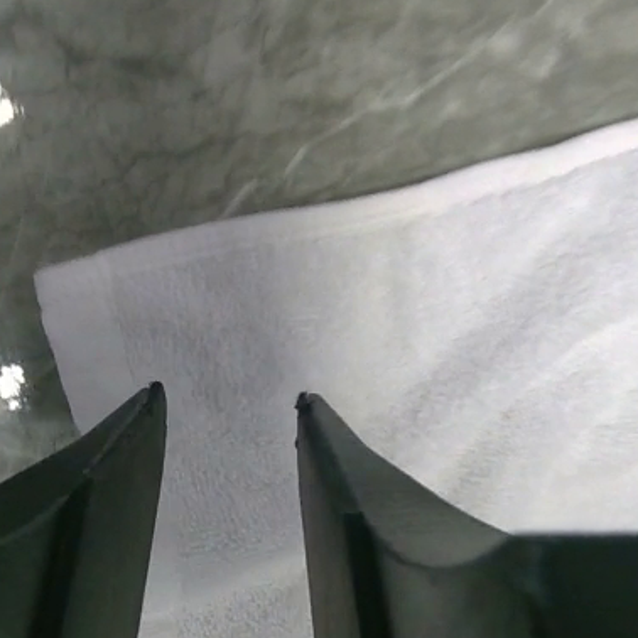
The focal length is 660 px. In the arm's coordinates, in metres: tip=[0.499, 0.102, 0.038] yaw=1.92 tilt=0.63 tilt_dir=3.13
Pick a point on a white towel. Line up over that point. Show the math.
White towel: pixel (552, 329)
Spot straight below the gripper: (210, 366)
Gap right in the image ≈ 0.103 m
Gap up in the image ≈ 0.003 m
Image right, in the arm's axes = (cos(yaw), sin(yaw)) = (cos(1.92), sin(1.92)) = (-0.342, 0.940)
Image up, in the arm's axes = (-sin(yaw), cos(yaw)) = (-0.940, -0.342)
Move = gap right · image right + gap up · image up = 0.103 · (-0.342, 0.940) + 0.003 · (-0.940, -0.342) = (-0.038, 0.096) m
Goal = tip + move = (0.499, 0.102) + (-0.038, 0.096) = (0.461, 0.198) m
Distance to move = √((-0.038)² + 0.096²) = 0.103 m
Lined up to begin with (within 0.02 m)? 0.103 ≥ 0.02, so no
